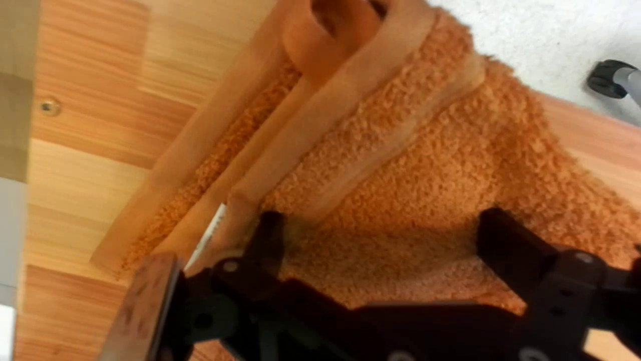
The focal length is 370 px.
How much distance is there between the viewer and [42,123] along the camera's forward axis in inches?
5.49

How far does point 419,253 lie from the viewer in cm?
15.6

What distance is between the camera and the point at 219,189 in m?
0.144

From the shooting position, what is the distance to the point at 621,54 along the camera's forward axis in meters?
0.728

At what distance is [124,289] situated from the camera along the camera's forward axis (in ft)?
0.545

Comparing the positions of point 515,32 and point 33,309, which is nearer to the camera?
point 33,309

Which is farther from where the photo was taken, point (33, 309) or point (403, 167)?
point (33, 309)

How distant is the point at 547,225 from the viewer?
148 millimetres

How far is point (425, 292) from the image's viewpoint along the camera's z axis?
0.532ft

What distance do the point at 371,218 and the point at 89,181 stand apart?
0.115 m

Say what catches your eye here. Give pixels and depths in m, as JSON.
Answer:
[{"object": "orange towel", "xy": [425, 165], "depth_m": 0.141}]

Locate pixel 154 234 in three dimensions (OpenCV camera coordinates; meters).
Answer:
(-0.069, 0.022, 0.153)

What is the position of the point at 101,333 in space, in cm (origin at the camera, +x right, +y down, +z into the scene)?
(-10.4, 7.2, 17.5)

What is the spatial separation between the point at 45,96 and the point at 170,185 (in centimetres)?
5.4

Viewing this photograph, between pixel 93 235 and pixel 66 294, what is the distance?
35mm

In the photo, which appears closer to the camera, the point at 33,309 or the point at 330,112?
the point at 330,112

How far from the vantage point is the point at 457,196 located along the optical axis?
0.477ft

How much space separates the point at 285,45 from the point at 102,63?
67 millimetres
